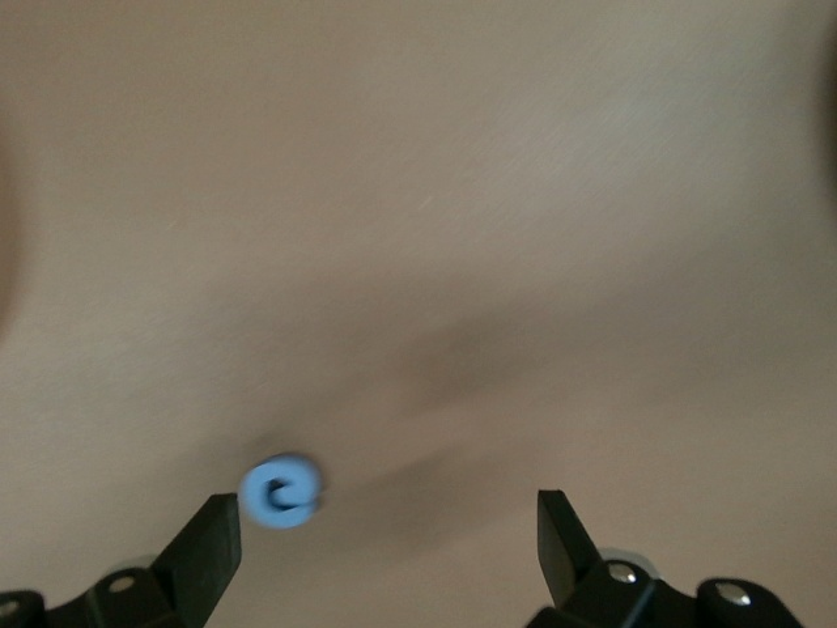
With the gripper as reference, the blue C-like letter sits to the left.
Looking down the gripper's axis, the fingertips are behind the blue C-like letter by 2in.
